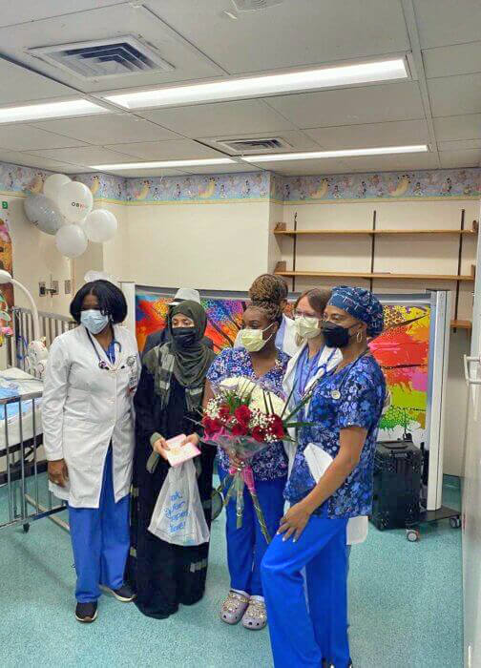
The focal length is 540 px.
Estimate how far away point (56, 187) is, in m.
4.31
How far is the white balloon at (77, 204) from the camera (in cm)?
414.5
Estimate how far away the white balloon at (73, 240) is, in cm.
425.4
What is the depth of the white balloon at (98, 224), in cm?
430.1
